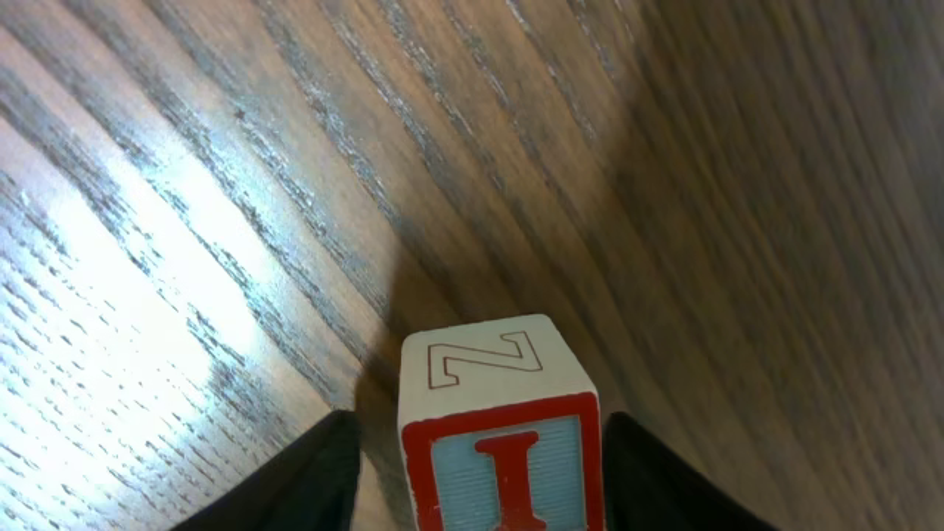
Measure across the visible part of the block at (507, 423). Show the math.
Real size ≈ 3.0 cm
Edge pixels: (398, 423), (599, 423)
Apparent size = 599 − 398 = 201 px
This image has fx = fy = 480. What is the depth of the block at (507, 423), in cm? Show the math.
Depth = focal length × real size / apparent size = 480 × 3.0 / 201 = 7.2 cm
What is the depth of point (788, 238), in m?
0.10
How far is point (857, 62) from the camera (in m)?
0.09
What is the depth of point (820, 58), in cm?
9.3
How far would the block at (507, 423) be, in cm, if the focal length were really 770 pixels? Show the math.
Depth = focal length × real size / apparent size = 770 × 3.0 / 201 = 11.5 cm
